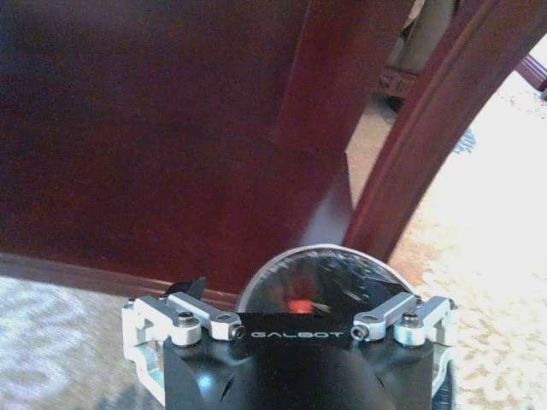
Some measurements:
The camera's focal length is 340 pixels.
Give me the range from the camera to the point at x=465, y=59. I need it in mm. No need to be exact. Digits only.
311

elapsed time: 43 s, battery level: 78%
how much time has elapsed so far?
43 seconds have elapsed.

Work out how far the black trash bin near x=318, y=278 is from the camera's viewpoint. I need it in mm. No need to be exact. Digits only.
424

Judging by depth only, is the point at x=32, y=198 nearer to the viewer than the point at x=345, y=102? (yes/no)
Yes

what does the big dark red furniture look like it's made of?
polished wood

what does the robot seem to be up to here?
it looks like the gripper is positioned over a round bin, maybe to drop something in or pick something out.

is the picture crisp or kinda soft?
kinda soft and grainy

whats closer to the camera the point at x=483, y=285 or the point at x=92, y=203
point at x=92, y=203

